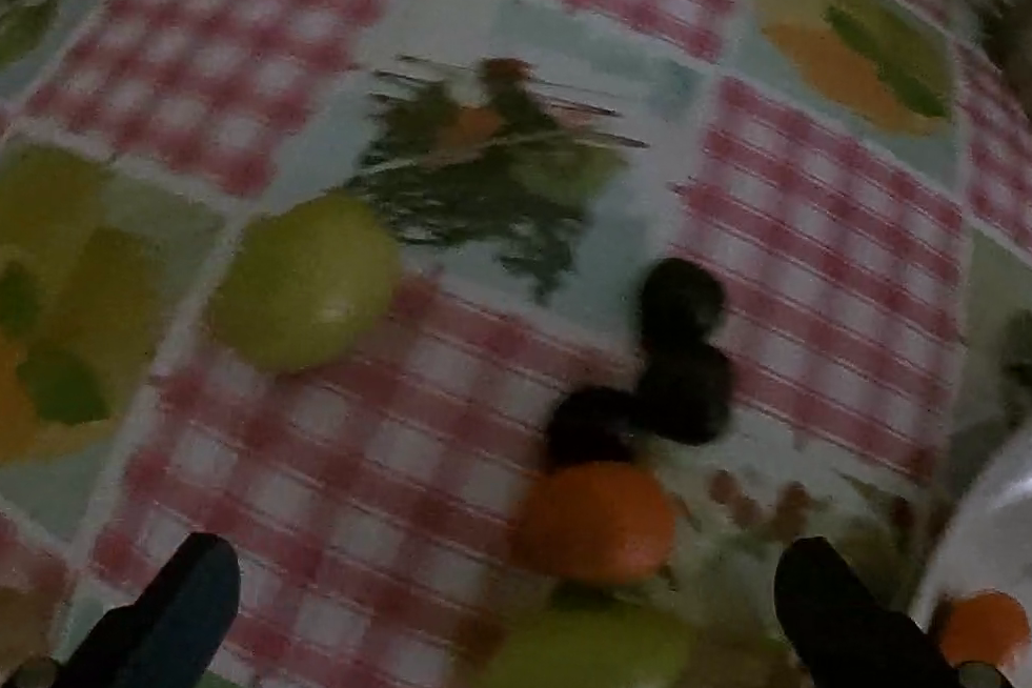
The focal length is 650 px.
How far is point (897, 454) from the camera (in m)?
0.189
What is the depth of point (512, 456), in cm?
17.8
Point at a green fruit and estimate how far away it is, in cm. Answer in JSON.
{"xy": [311, 279], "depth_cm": 15.1}
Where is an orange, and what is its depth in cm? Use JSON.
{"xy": [592, 521], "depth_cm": 14.4}
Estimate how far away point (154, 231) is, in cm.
18.5
